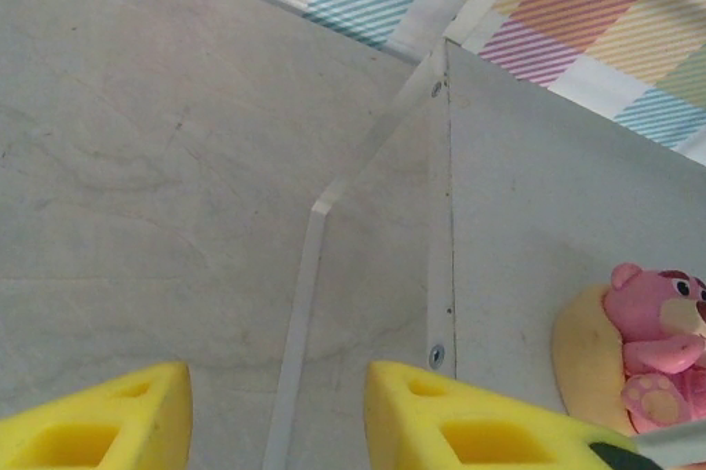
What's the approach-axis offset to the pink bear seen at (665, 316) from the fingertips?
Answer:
Still 5.4 cm.
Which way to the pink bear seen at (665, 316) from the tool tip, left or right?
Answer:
Right, as far as I can tell.
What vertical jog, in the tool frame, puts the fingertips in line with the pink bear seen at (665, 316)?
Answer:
It's 2.9 cm down.
